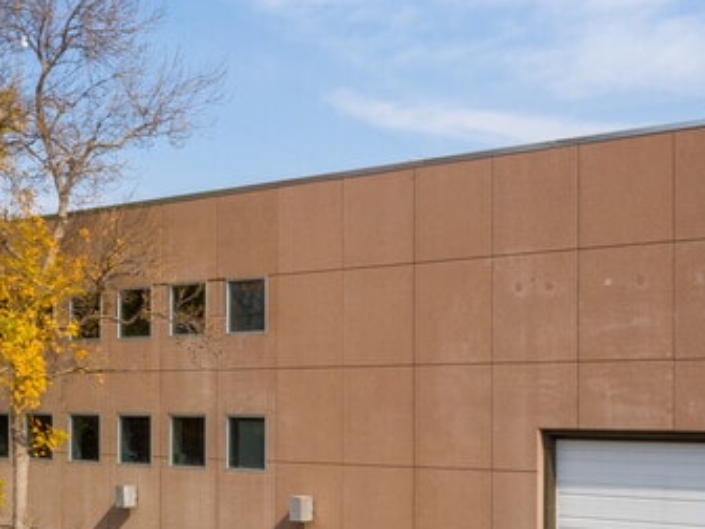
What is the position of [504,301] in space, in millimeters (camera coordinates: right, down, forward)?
(2820, 703, 25629)

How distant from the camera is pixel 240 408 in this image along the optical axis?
2986cm

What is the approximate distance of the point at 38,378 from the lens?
984 inches

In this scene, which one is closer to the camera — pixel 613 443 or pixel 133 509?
pixel 613 443

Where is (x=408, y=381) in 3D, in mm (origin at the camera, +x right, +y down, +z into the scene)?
(1095, 2314, 27013)

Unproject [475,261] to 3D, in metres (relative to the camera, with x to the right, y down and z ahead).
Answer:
(2.31, -0.04, 26.08)

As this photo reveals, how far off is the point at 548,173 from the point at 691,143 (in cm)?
275

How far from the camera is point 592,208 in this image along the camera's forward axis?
2440cm

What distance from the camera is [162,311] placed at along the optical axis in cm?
3155

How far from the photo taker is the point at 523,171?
25447 mm

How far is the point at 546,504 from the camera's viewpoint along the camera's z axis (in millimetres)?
24965

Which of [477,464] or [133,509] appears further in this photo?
[133,509]

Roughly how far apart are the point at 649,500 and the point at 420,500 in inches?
187

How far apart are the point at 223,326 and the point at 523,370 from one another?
787 centimetres

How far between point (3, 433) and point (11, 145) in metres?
11.1

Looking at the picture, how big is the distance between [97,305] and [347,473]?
8.69 metres

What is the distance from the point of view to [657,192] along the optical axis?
2366 centimetres

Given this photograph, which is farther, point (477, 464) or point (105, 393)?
point (105, 393)

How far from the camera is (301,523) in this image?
93.6ft

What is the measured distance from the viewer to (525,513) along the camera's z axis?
24962mm

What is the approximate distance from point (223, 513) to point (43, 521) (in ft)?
21.5
